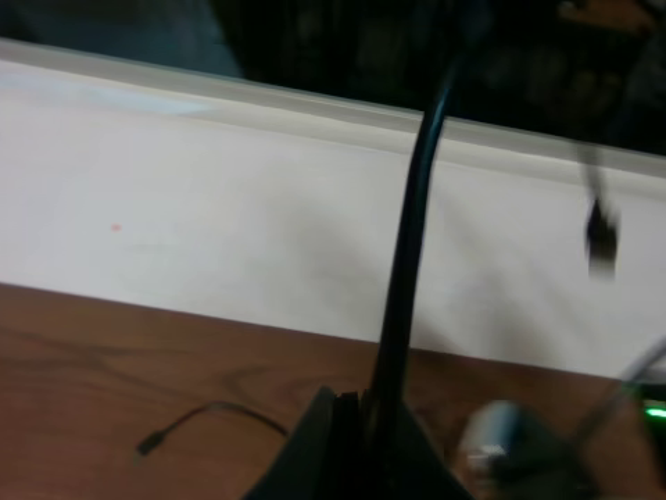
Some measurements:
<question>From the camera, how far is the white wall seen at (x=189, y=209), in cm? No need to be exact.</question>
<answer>Roughly 57 centimetres.</answer>
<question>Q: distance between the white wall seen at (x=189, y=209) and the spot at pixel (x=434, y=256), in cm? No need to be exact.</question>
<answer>Close to 31 centimetres.</answer>
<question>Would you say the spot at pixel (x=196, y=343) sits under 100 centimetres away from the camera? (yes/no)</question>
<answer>Yes</answer>
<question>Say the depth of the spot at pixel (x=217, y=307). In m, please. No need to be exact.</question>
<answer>About 0.71 metres from the camera.</answer>
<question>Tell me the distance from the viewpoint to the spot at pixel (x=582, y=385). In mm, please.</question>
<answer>Around 703 millimetres.</answer>
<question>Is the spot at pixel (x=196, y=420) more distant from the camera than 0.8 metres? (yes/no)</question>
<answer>No</answer>
